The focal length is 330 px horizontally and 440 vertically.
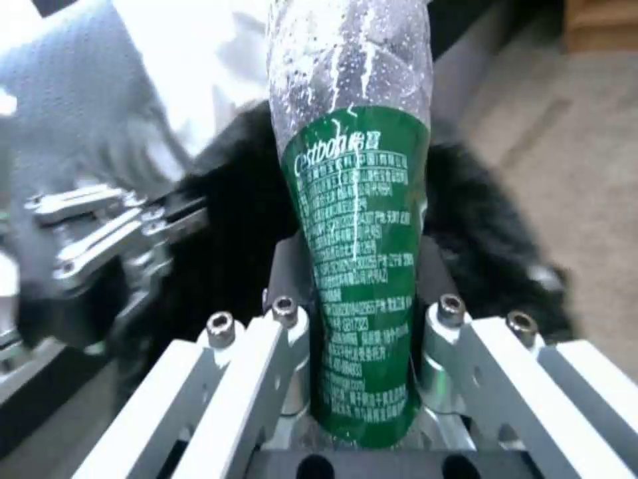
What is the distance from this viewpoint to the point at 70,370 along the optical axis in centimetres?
52.1

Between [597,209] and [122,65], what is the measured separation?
0.801m

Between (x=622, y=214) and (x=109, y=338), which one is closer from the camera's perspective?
(x=109, y=338)

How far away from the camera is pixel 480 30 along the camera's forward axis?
0.944m

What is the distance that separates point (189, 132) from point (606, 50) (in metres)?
1.090

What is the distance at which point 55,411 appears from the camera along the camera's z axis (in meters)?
0.534

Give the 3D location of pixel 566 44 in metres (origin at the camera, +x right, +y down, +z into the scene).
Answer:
(0.727, -0.432, 0.945)

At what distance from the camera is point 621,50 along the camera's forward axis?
85.2 cm

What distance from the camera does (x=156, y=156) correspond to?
45.2 cm

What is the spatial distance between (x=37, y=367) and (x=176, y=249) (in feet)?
1.526

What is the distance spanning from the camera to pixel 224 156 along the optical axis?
220mm

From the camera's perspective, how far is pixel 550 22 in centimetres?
110.3

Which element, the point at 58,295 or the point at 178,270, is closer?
the point at 58,295

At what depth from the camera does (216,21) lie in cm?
46.0

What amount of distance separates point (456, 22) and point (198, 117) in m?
0.688

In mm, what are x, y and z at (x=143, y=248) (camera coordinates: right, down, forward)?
(-103, 4, 188)

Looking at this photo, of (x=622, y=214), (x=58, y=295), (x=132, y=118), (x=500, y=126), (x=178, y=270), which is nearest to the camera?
(x=58, y=295)

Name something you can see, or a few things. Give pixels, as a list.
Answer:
- green label [356, 233]
